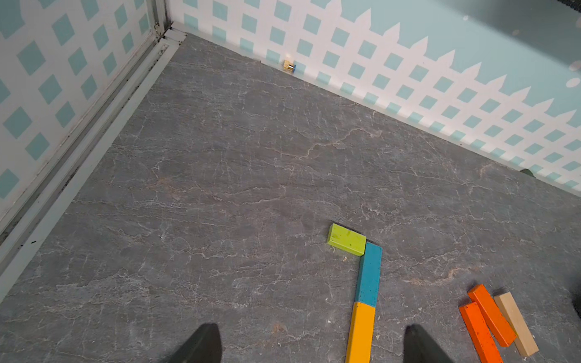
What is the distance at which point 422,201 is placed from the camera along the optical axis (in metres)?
0.53

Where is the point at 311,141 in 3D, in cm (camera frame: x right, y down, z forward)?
(4.2, -7.1, 52.4)

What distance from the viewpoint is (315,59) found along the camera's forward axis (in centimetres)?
60.1

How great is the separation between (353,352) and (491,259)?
0.34 metres

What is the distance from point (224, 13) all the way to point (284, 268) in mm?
480

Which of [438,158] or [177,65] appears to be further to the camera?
[438,158]

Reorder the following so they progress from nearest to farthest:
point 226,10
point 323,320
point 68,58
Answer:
point 323,320, point 68,58, point 226,10

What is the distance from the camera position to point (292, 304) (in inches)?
15.11

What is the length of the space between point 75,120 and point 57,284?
0.832 feet

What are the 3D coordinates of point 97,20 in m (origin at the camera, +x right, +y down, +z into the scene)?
(-0.292, -0.231, 0.447)

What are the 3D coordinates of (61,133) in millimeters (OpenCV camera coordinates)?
(-347, -68, 450)

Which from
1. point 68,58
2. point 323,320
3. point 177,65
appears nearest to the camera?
point 323,320

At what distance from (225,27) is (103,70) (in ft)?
0.79

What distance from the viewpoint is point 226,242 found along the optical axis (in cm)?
40.1

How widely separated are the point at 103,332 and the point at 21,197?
0.22m

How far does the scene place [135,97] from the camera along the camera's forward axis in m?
0.47

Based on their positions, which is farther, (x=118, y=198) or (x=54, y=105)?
(x=54, y=105)

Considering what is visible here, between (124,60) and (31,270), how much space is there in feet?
1.21

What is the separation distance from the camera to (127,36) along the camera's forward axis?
0.53 m

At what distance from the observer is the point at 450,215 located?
1.736ft

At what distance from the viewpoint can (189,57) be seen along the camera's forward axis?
1.769 ft

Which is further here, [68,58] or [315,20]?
[315,20]

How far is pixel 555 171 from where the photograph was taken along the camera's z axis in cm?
69.4
